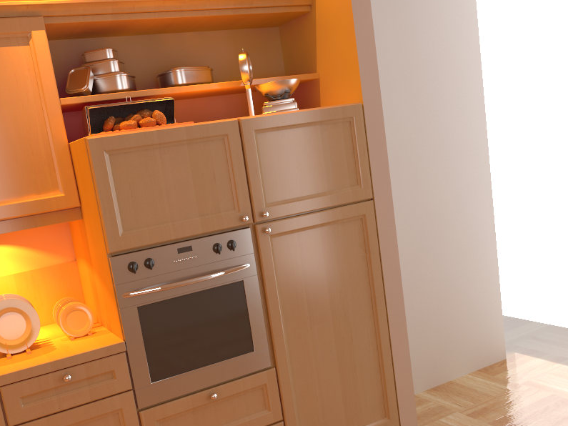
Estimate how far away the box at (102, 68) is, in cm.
266.0
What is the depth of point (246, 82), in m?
2.675
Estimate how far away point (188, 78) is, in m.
2.777
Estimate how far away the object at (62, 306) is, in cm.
257.2
